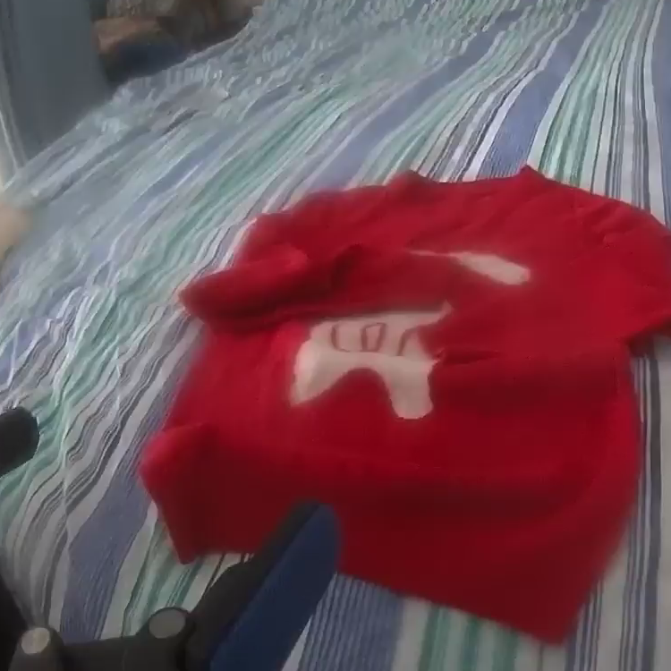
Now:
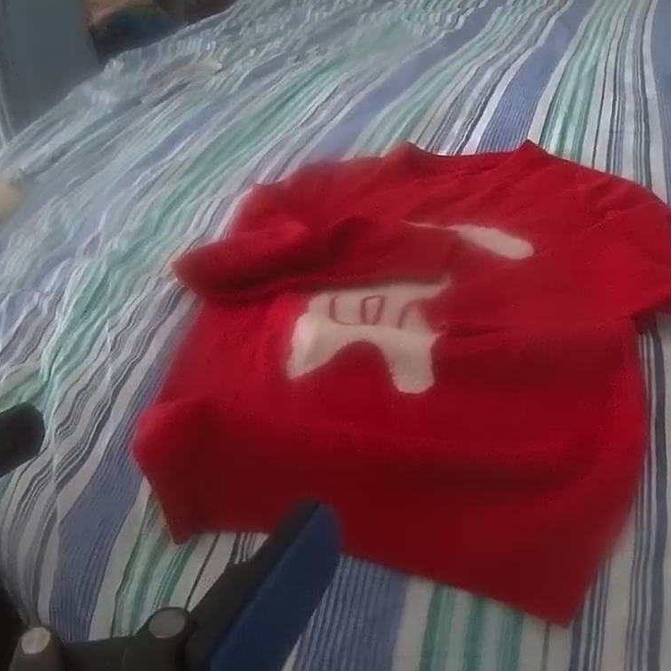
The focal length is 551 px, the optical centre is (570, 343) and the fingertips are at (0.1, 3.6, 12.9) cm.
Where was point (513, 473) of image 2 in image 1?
[508, 497]
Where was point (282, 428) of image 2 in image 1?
[283, 454]
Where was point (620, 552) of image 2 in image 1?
[613, 573]
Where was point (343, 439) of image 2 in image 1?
[343, 465]
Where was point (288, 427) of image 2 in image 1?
[289, 453]
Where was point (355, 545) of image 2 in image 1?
[354, 567]
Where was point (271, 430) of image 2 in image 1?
[273, 456]
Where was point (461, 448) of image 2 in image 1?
[457, 473]
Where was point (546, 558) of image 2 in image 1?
[540, 579]
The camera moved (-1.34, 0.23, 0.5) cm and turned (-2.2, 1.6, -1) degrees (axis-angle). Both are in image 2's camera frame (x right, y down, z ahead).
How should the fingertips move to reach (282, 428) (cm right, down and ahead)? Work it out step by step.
Same point in image 1: (283, 454)
Lens distortion: too large to triangulate
Depth by eye ≈ 31.3 cm
Right of the camera ≈ -18.3 cm
Down from the camera ≈ 5.4 cm
From the fingertips = (right, down, depth) − fingertips = (-18.3, 5.4, 31.3) − (0.1, 3.6, 12.9) = (-18.4, 1.8, 18.4) cm
If I closed now, would that point be between the fingertips? no
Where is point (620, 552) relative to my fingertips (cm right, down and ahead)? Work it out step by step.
Same point in image 1: (613, 573)
Lens distortion: noticeable, but triangulation still works here
With the camera's turn undone = (613, 573) rotated by (2.2, -1.6, 1) degrees = (593, 549)
Parallax in x = 593 − 620 = -27 px
Pixels from centre = 593 − 570 = 23 px
Depth = (focal length × move right − pixels from centre × move ahead) ÷ parallax = (551 × (-1.34) − 23 × 0.5) ÷ (-27) = (-738.34 − 11.5) ÷ (-27) = -749.84 ÷ (-27) = 27.8 cm
Right of the camera ≈ 2.7 cm
Down from the camera ≈ 11.1 cm
From the fingertips = (right, down, depth) − fingertips = (2.7, 11.1, 27.8) − (0.1, 3.6, 12.9) = (2.6, 7.5, 14.9) cm
If I closed now, would that point be between the fingertips? no
